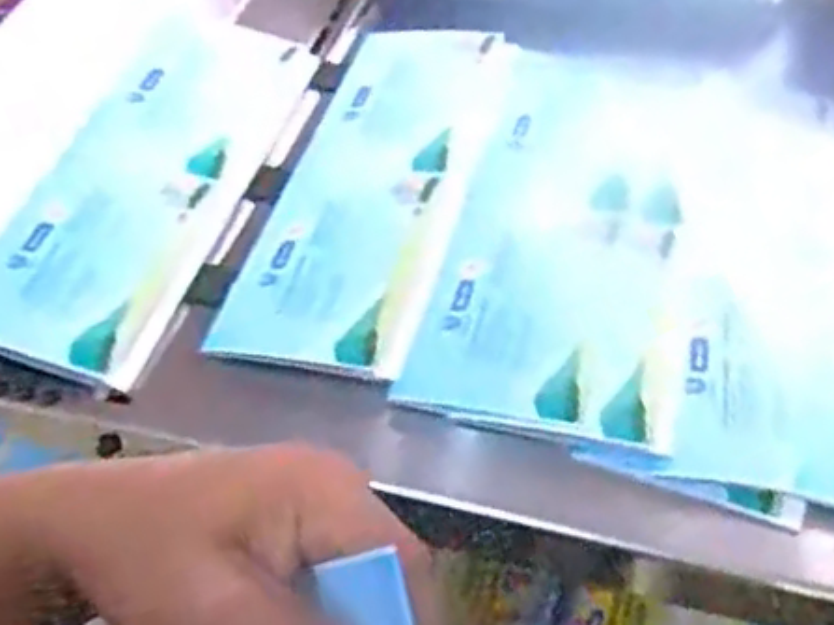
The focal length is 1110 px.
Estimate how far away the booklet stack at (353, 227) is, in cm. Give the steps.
Edges: (432, 31), (298, 366)
Actual size ≈ 22.7 cm
Size in pixels = √((432 - 298)² + (366 - 31)²) = 361 px
Depth = focal length · actual size / size in pixels = 1110 · 22.7 / 361 = 69.8 cm
